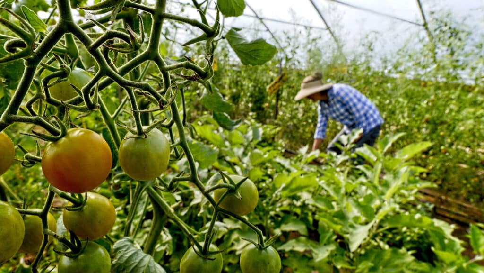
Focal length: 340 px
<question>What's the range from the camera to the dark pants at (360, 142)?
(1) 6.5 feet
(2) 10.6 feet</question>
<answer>(2)</answer>
